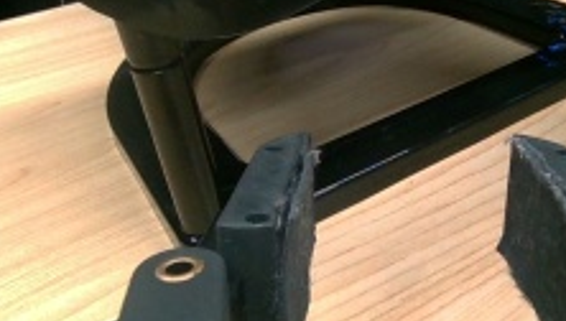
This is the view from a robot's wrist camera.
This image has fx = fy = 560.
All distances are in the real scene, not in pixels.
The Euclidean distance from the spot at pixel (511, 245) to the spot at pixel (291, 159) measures 4.6 cm.
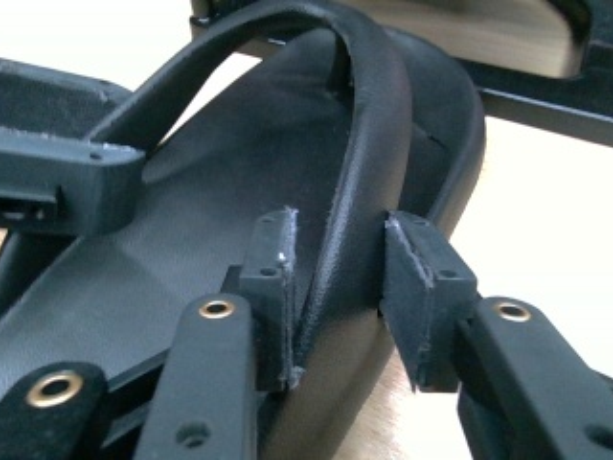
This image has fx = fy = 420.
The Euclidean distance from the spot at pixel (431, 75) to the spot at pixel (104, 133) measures 13.3 cm.
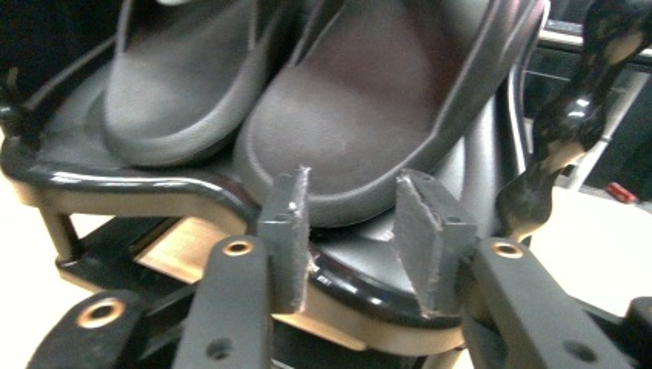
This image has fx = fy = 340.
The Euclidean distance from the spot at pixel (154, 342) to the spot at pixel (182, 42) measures 18.0 cm.
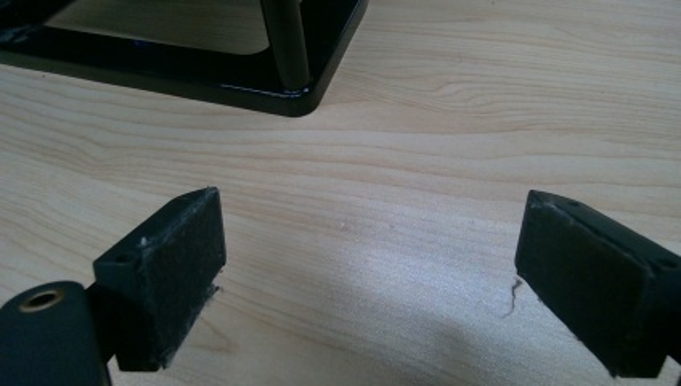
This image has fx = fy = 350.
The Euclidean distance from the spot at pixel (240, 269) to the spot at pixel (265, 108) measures 8.7 cm.
